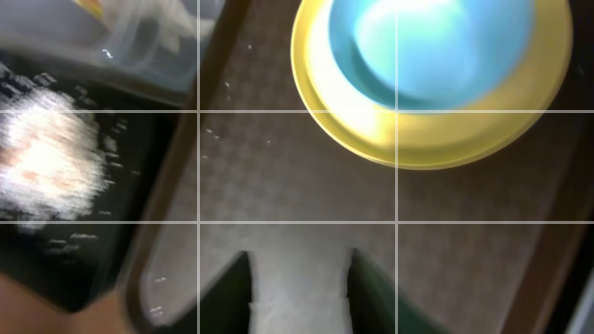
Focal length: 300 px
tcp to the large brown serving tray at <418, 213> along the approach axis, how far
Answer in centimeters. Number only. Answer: 11.9
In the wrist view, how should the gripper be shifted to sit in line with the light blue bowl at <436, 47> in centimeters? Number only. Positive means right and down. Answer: [10.7, -5.9]
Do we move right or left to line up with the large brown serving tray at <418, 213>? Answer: right
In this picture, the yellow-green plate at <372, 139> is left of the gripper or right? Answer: right
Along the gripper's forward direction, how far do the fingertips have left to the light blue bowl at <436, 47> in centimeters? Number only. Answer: 17.3
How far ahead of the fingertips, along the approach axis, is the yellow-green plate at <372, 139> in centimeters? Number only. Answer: 14.5
